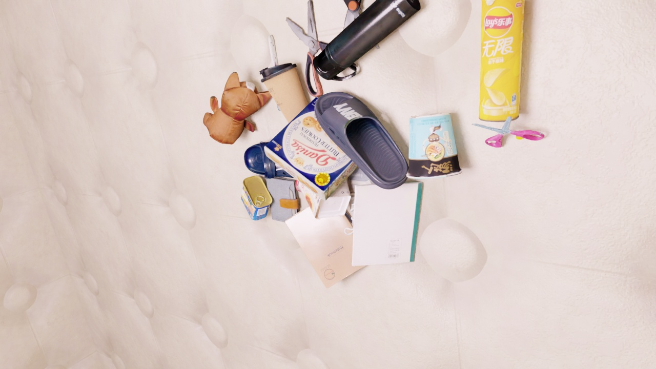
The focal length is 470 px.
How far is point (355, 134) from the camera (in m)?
0.953
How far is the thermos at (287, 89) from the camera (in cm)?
112.7
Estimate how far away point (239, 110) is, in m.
1.179
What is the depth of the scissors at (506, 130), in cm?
84.6
